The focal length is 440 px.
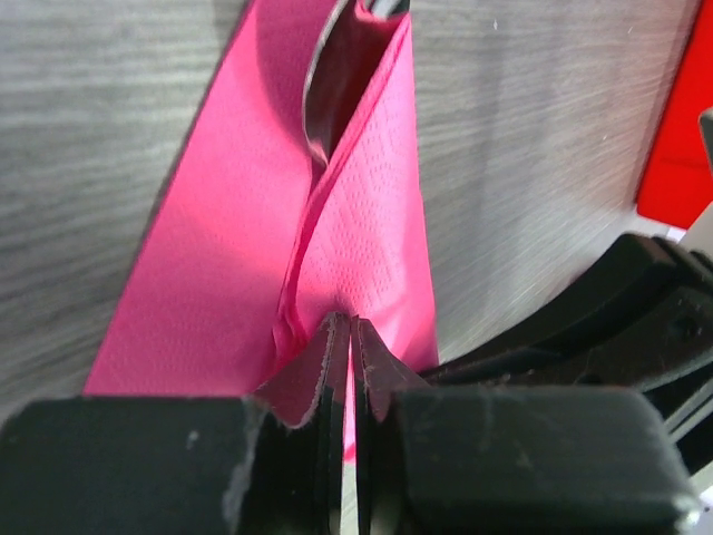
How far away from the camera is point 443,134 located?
6.46 inches

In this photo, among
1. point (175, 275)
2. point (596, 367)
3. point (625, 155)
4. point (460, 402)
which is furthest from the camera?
point (625, 155)

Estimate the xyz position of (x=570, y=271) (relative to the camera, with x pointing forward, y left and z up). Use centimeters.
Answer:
(34.9, -17.1, -0.1)

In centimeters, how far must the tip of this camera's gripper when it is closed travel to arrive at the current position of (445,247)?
6.8

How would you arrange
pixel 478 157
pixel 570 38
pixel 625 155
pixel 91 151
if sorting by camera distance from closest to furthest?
pixel 91 151 → pixel 478 157 → pixel 570 38 → pixel 625 155

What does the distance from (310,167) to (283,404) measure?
0.224 ft

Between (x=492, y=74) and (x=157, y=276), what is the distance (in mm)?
147

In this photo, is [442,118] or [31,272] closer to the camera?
[31,272]

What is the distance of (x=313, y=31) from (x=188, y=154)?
4.3 cm

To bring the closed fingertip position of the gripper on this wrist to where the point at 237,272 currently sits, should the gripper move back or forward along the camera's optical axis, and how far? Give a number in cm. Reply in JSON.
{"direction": "back", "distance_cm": 3.2}

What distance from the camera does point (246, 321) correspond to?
12.5cm

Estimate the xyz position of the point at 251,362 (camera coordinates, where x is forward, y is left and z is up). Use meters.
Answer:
(0.131, 0.032, -0.028)

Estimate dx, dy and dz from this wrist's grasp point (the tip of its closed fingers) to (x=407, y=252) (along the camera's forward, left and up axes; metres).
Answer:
(0.004, -0.021, 0.024)

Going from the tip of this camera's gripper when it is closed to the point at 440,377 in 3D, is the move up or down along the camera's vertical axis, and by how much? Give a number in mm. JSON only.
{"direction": "down", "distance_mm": 26}

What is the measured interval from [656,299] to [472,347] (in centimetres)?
11.7

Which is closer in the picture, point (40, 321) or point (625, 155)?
point (40, 321)

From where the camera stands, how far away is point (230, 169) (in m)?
0.105

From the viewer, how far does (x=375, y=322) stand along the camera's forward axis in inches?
6.22

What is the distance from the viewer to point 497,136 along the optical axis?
0.193 meters

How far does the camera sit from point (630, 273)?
0.153m

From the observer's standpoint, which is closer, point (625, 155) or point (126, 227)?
point (126, 227)

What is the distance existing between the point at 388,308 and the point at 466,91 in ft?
0.284

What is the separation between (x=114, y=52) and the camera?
82 millimetres

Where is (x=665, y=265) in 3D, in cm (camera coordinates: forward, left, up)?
(14.7, -10.5, 0.1)

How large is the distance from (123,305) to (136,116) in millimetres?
42

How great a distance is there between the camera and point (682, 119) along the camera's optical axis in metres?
0.368

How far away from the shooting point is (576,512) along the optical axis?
0.095 ft
